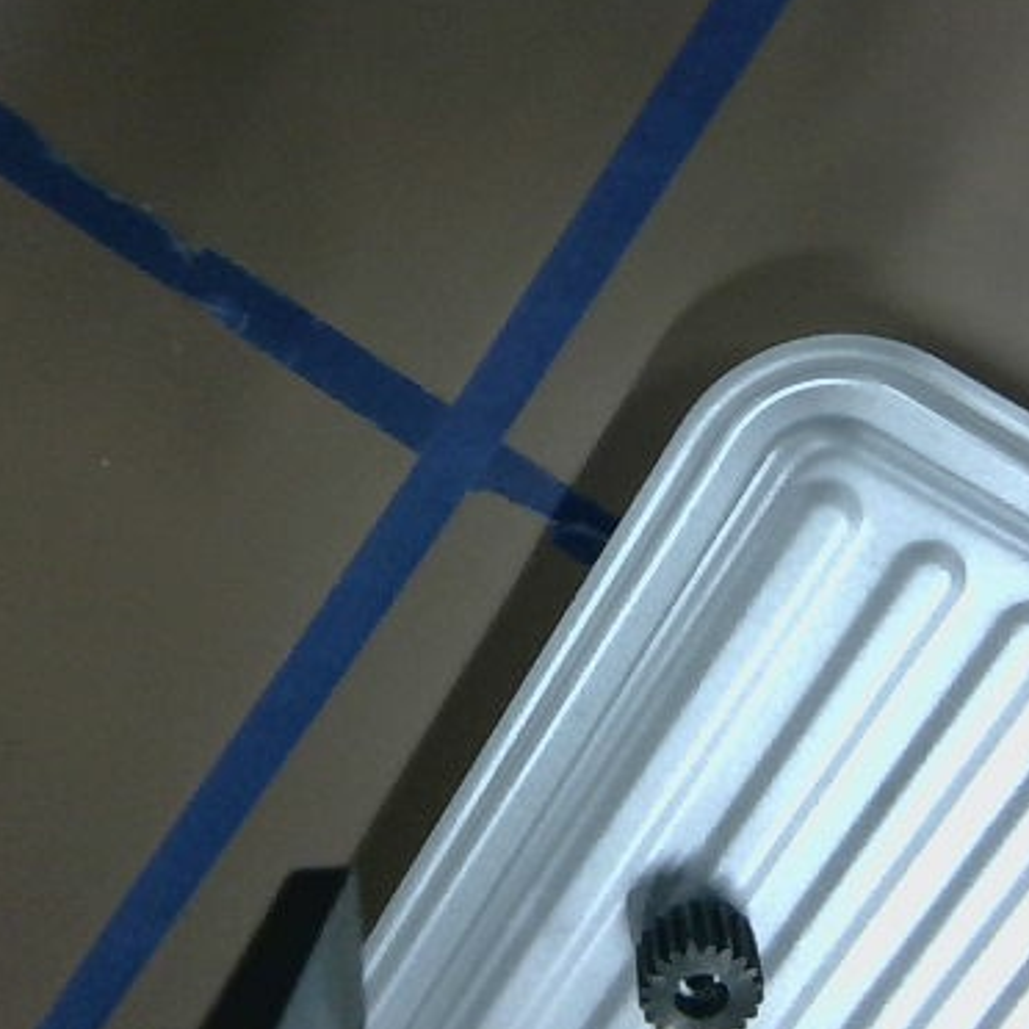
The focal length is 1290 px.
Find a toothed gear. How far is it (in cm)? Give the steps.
Pixel: (701, 975)
Edge pixels: (637, 979), (758, 964)
Size in the image = sqrt((758 - 637)^2 + (979 - 964)^2) = 122 px
Real size ≈ 2.1 cm
Distance from the camera = focal length * real size / size in the image = 1290 * 2.1 / 122 = 22.2 cm
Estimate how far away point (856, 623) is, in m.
0.22
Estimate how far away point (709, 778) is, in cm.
22.5
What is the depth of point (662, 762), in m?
0.23
